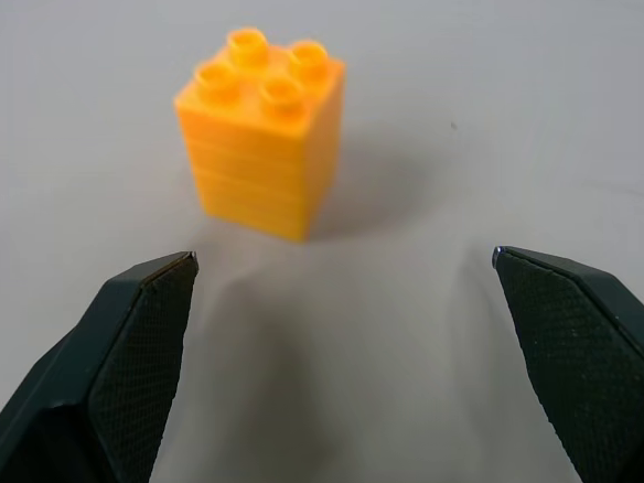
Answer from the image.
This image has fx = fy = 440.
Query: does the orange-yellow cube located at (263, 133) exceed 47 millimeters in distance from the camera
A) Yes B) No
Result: A) Yes
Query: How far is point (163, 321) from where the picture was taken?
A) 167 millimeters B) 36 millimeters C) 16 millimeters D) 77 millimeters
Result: D) 77 millimeters
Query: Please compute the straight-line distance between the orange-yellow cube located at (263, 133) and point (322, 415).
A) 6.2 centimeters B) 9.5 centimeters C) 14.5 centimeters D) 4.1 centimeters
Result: A) 6.2 centimeters
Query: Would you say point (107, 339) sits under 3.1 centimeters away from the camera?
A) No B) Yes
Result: A) No
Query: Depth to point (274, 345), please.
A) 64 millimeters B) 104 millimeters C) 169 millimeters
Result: B) 104 millimeters
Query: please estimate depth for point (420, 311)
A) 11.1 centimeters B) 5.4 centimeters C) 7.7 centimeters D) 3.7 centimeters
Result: A) 11.1 centimeters
